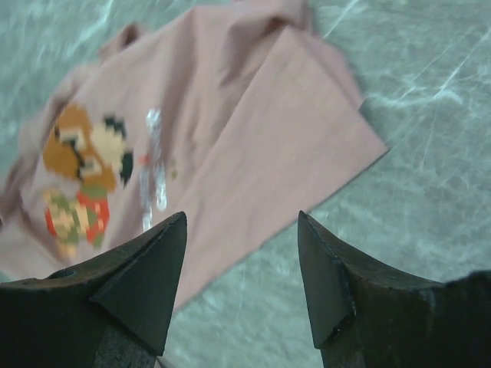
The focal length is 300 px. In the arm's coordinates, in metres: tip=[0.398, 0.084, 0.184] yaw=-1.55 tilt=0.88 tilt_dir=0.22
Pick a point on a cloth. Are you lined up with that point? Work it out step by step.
Cloth: at (219, 116)
Going straight down, the gripper lands at: (287, 197)
Offset right in the image ≈ -0.071 m
Offset up in the image ≈ 0.085 m
Image right, in the arm's axes = (cos(yaw), sin(yaw)) = (cos(-1.55), sin(-1.55)) = (0.021, -1.000)
Image up, in the arm's axes = (-sin(yaw), cos(yaw)) = (1.000, 0.021)
Move = offset right × image right + offset up × image up = -0.071 × (0.021, -1.000) + 0.085 × (1.000, 0.021) = (0.084, 0.073) m
Goal = tip + move = (0.398, 0.084) + (0.084, 0.073) = (0.482, 0.157) m
Distance to move = √(0.084² + 0.073²) = 0.111 m
Lined up (within 0.02 m)? 0.111 ≥ 0.02, so no
